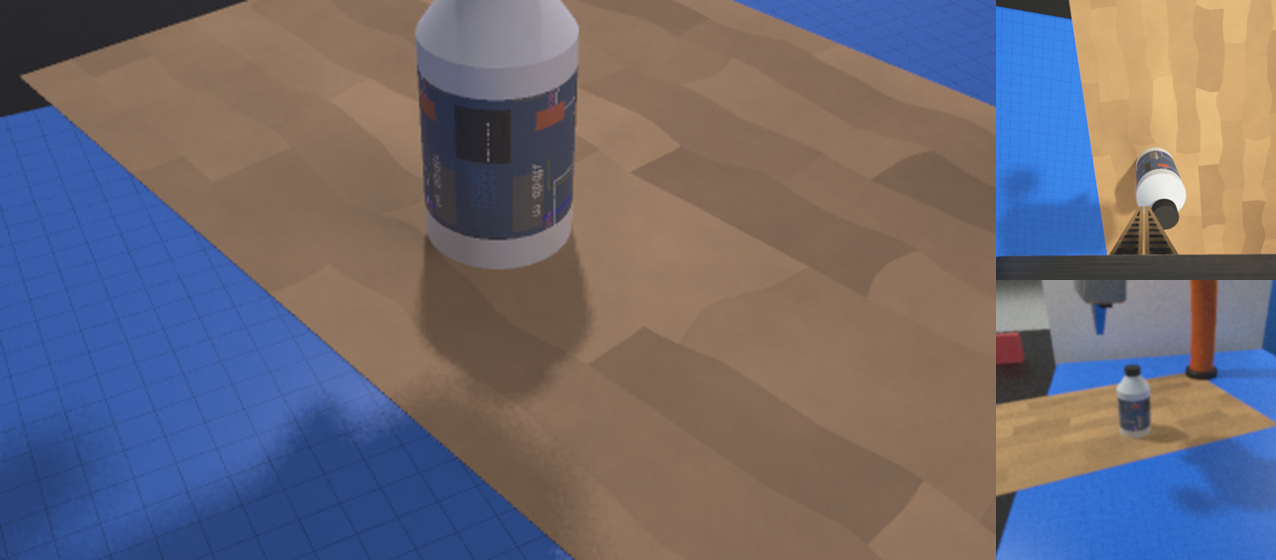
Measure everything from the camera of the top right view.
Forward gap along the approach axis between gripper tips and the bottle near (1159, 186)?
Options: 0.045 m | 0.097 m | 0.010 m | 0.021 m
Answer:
0.097 m
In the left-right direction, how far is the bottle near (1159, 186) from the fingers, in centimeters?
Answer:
right by 1.8 cm
